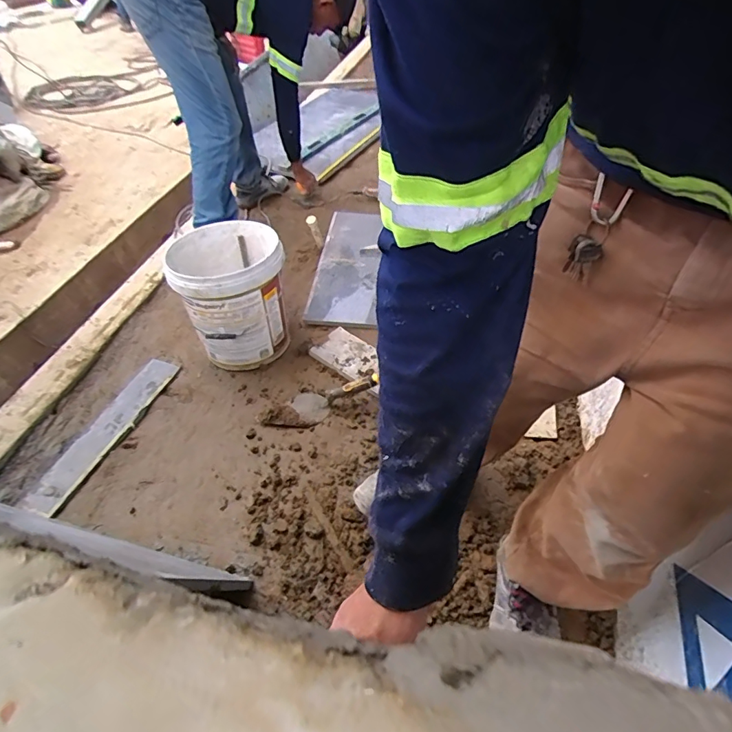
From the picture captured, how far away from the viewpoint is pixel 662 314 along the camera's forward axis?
1.522 ft

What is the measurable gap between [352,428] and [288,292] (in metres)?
0.589

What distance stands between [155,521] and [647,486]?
3.156ft

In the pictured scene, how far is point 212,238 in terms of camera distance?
1292mm

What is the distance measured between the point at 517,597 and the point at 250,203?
5.522 ft

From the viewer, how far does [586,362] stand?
544 millimetres

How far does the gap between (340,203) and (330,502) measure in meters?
1.262

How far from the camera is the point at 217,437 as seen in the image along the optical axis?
1185 mm

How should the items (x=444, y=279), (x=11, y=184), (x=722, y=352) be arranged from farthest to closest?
(x=11, y=184) > (x=722, y=352) > (x=444, y=279)

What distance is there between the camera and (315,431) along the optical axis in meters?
1.167

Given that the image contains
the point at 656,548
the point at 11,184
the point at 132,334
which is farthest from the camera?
the point at 11,184

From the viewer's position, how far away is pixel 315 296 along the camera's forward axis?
1478mm

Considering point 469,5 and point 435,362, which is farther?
point 435,362

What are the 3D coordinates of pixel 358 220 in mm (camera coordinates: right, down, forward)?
(-30, -548, 1760)

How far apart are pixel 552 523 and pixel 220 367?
965 mm

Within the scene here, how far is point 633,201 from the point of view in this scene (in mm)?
454

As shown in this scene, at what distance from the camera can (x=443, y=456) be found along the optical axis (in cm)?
31.9

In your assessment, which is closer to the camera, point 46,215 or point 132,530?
point 132,530

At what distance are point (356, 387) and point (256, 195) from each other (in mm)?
1135

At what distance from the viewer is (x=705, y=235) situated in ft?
1.377

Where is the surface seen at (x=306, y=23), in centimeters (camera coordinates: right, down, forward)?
(-19.2, -110.2, 150.5)

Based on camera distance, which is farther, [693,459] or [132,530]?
[132,530]

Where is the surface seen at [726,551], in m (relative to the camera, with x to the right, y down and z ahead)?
(0.452, 0.233, 0.587)
